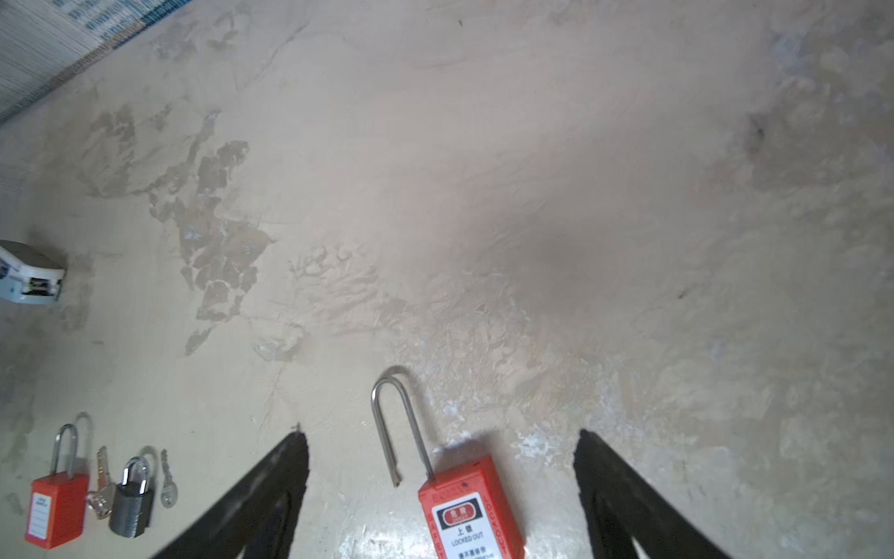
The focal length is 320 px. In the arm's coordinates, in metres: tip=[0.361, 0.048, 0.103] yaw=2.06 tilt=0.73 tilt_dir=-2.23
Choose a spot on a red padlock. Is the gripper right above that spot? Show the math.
Red padlock: at (471, 508)
Where the gripper would land: (493, 402)
Error right in the picture: about -0.009 m
Error up in the picture: about -0.045 m
Picture right, in the arm's axes = (cos(yaw), sin(yaw)) = (cos(2.06), sin(2.06)) = (-0.470, 0.883)
Picture up, in the arm's axes = (-sin(yaw), cos(yaw)) = (-0.883, -0.470)
Move = error right * picture right + error up * picture up = -0.009 * (-0.470, 0.883) + (-0.045) * (-0.883, -0.470) = (0.044, 0.013) m
Goal = tip + move = (0.361, 0.048) + (0.044, 0.013) = (0.405, 0.061) m
Length of the move = sqrt(0.044^2 + 0.013^2) = 0.046 m
Lined up (within 0.02 m)? 0.046 >= 0.02, so no
